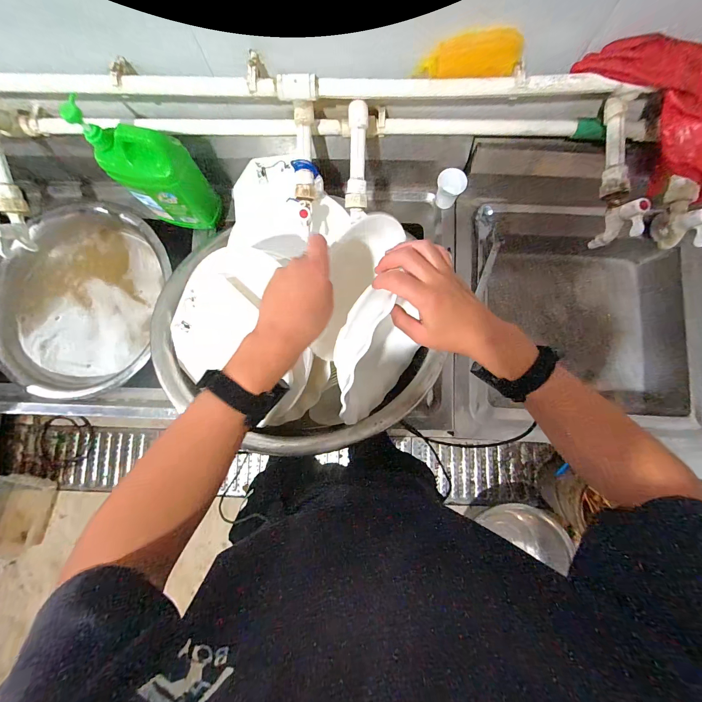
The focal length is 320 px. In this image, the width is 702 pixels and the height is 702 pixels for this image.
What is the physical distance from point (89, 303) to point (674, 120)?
1229mm

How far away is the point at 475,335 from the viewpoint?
0.357 meters

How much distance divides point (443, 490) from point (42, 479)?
1.873 metres

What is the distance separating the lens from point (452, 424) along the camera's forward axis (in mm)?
703

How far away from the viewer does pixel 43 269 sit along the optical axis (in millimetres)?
787

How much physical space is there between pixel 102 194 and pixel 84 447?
128.0 cm

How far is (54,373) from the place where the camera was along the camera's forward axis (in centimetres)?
76.1

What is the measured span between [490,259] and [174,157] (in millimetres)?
673

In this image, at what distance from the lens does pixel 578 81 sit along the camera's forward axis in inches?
19.44

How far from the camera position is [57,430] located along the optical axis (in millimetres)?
1517

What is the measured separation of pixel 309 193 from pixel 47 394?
2.328 ft

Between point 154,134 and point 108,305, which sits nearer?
point 154,134

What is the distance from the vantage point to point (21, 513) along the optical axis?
1.468 m

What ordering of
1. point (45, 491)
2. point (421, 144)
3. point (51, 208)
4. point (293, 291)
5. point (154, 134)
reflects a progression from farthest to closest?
1. point (45, 491)
2. point (51, 208)
3. point (421, 144)
4. point (154, 134)
5. point (293, 291)

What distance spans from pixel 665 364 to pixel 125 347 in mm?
1313

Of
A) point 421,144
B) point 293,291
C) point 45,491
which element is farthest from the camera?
point 45,491

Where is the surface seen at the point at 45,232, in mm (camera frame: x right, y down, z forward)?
(-738, -285, 767)

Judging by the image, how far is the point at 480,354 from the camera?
36.6cm

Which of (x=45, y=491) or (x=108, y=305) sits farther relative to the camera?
(x=45, y=491)

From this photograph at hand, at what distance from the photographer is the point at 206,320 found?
0.572m

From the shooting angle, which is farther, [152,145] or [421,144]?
[421,144]

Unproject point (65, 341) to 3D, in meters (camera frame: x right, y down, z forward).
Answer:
(-0.707, -0.022, 0.785)

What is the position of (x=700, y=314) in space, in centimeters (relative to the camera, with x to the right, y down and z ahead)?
(76.4, -8.0, 69.5)
